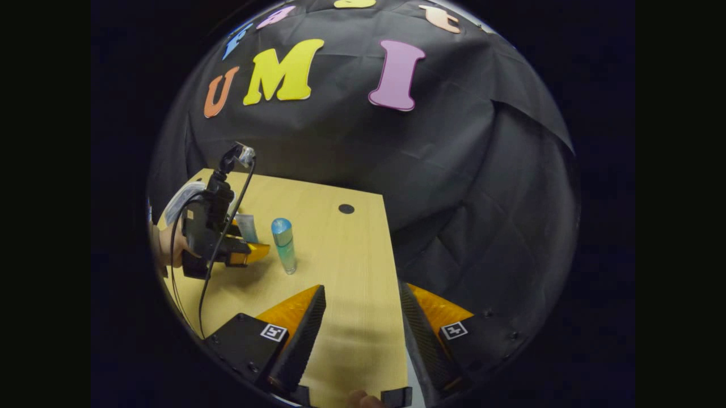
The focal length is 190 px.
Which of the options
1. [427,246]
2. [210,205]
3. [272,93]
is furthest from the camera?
[427,246]

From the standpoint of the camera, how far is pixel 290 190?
648 mm

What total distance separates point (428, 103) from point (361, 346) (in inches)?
32.50

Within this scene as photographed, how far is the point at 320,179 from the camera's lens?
752mm

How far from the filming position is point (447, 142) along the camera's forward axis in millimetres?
619

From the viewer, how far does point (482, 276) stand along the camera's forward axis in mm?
634

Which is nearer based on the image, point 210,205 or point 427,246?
point 210,205

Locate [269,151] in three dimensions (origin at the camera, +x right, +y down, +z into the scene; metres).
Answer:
(-0.372, -0.327, 0.649)

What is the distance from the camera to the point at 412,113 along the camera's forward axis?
0.55 meters

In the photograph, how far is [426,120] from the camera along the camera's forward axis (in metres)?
0.57

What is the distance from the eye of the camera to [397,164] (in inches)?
27.47

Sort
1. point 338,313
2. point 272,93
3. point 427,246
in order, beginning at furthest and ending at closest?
point 427,246 → point 272,93 → point 338,313

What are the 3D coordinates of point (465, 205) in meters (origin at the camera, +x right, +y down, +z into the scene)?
(0.485, -0.081, 0.761)

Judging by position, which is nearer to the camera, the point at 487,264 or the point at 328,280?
the point at 328,280

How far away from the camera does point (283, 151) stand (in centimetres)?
65.5

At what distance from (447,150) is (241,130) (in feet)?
2.83

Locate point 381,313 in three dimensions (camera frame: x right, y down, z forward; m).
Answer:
(0.043, 0.208, 0.330)

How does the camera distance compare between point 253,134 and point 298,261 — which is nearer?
point 298,261

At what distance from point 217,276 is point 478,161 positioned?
1.00 meters

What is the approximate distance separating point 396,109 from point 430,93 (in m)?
0.16

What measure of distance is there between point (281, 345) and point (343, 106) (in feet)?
2.35

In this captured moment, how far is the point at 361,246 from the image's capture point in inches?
19.21

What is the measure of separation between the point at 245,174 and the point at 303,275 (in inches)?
25.78
